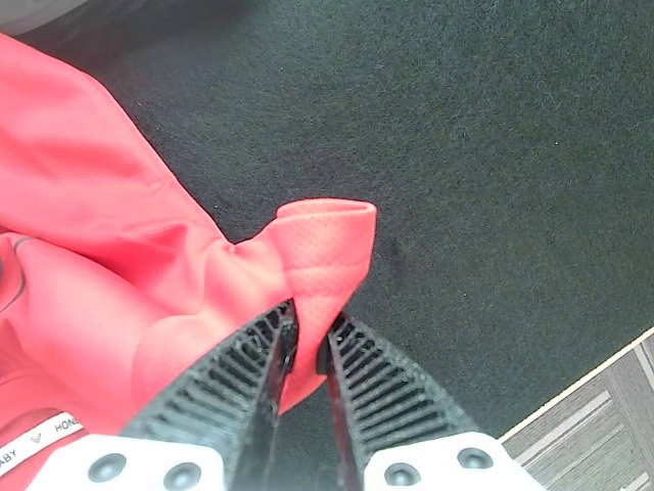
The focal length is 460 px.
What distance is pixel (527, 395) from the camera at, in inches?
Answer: 11
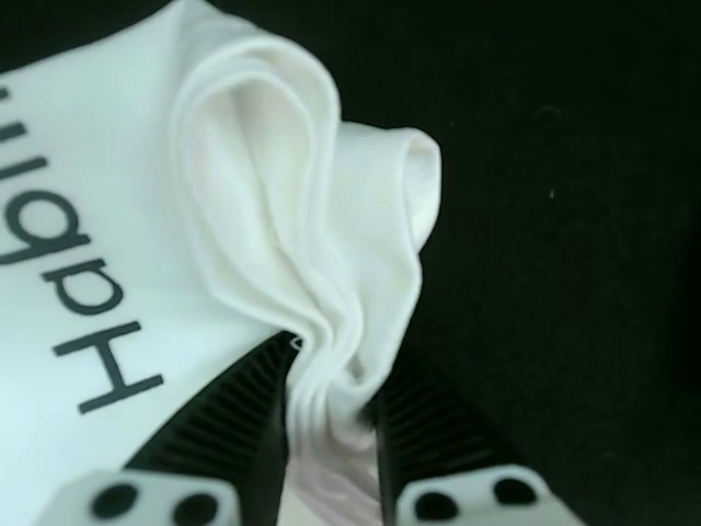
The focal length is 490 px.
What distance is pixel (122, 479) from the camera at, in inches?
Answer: 3
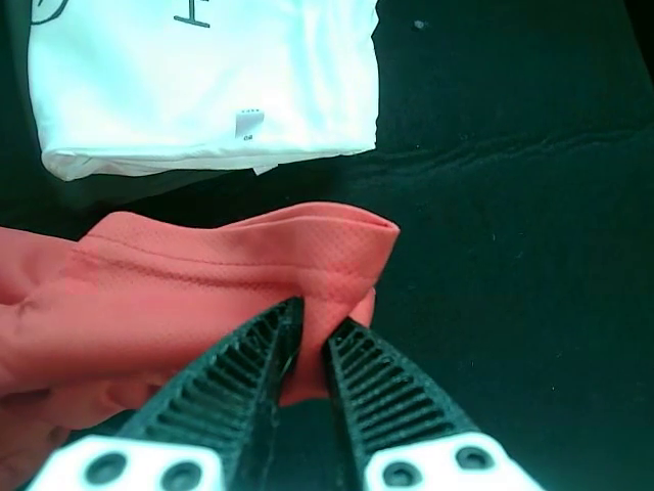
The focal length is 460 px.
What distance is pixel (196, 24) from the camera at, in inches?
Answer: 9
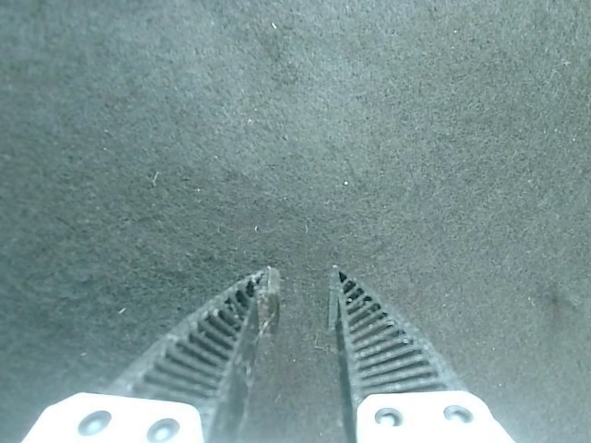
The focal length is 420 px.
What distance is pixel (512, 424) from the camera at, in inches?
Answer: 6
